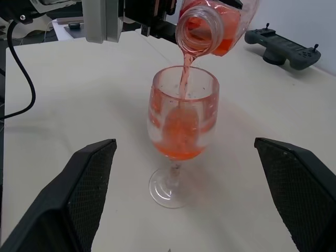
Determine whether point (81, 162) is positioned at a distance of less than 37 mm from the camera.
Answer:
No.
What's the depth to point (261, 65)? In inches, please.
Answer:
23.5
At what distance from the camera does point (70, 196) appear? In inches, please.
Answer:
2.3
